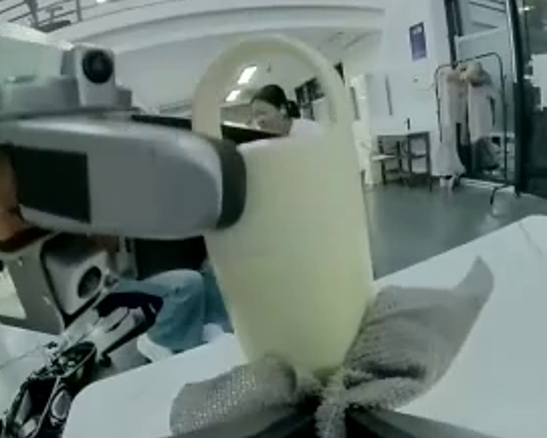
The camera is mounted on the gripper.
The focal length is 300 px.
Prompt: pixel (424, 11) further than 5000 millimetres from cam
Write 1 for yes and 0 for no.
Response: 0

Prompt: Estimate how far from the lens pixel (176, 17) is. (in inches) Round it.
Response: 127 inches

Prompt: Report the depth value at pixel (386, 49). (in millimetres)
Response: 3865 millimetres

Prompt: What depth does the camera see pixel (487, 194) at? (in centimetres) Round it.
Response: 288 centimetres

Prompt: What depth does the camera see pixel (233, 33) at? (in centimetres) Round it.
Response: 350 centimetres

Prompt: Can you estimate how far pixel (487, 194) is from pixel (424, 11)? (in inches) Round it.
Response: 91 inches

